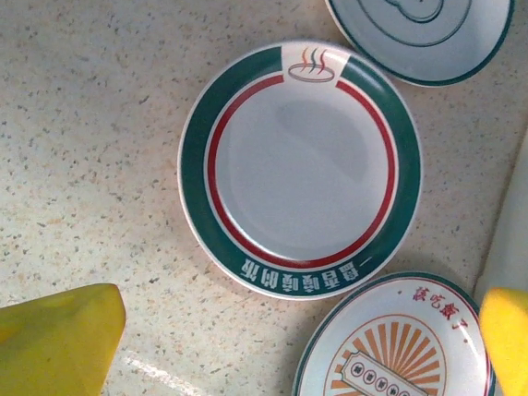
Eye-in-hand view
**Would you say the green-rimmed plate at (300, 170) is wider than 330 mm?
(A) No
(B) Yes**
A

**What depth would a depth sensor at the camera report for the orange-sunburst plate at (397, 351)?
(A) 291 mm
(B) 136 mm
(C) 199 mm
(D) 425 mm**
A

